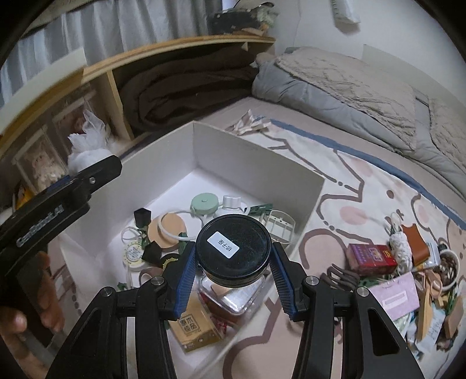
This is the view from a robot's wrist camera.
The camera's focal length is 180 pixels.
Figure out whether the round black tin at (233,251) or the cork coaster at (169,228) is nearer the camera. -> round black tin
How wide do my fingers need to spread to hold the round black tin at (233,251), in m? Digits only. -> 0.046
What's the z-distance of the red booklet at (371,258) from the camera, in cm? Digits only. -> 20.7
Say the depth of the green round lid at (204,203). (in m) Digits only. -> 0.313
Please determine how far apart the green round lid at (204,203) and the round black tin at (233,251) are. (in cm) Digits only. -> 21.5
